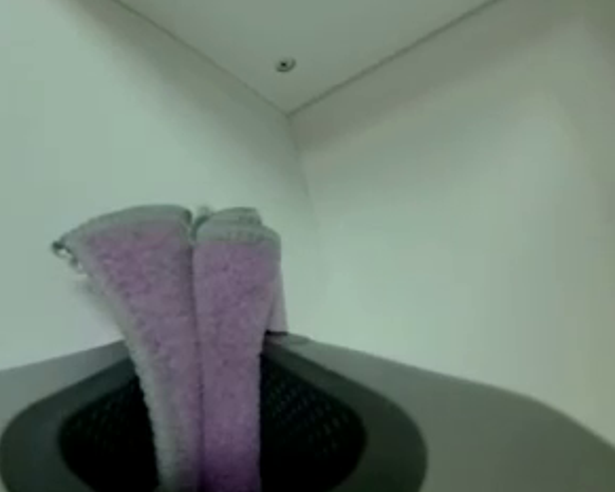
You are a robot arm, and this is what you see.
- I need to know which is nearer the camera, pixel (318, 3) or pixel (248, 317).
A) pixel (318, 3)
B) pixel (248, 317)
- B)
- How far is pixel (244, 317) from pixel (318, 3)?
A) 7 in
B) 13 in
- A)
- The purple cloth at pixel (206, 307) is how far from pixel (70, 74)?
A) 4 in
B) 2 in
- A)
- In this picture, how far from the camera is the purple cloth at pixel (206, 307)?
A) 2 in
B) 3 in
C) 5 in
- B)
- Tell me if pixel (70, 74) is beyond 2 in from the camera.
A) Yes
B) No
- A)
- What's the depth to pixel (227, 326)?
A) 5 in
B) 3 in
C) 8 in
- B)
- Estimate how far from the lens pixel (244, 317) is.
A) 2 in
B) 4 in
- B)
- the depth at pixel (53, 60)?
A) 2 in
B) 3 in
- B)
